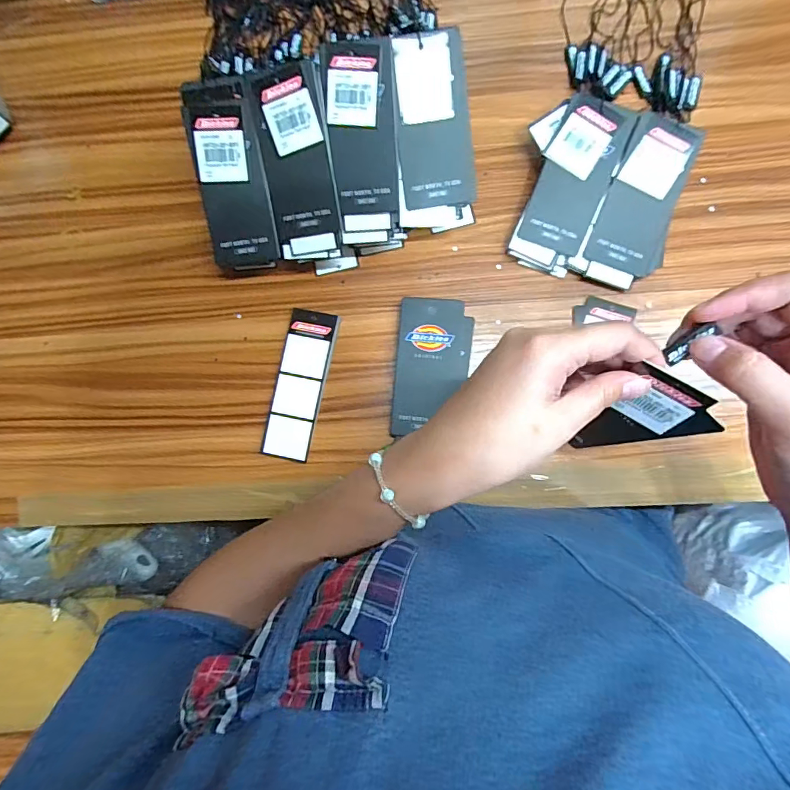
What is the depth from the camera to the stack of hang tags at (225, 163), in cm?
33.6
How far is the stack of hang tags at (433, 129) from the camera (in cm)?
32.5
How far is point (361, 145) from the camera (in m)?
0.315
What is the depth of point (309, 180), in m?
0.321
